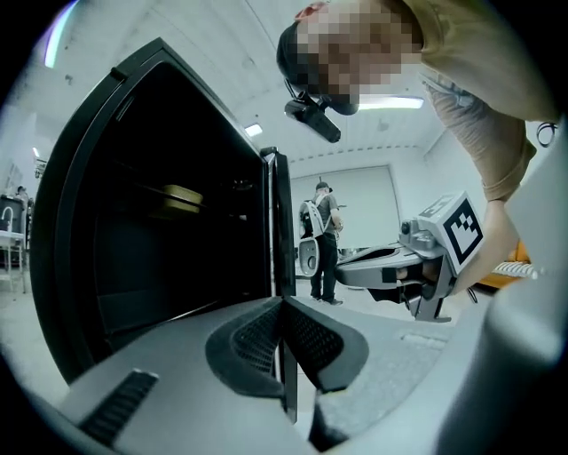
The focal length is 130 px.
1. Give the depth of the spot at 376,203 relative to the camera. Give it in m. Use a full sentence.
From where the picture was taken, the spot at 376,203 is about 2.79 metres away.
2. Need to know how much deeper the spot at 312,186 is than the spot at 404,252. Give it in m. Use a full sentence.
Taking the spot at 404,252 as the reference, the spot at 312,186 is farther away by 3.24 metres.
3. Can you estimate how far the spot at 351,176 is from the spot at 271,228, in m? Use a full sentence.
The vector from the spot at 271,228 to the spot at 351,176 has a length of 3.47 metres.
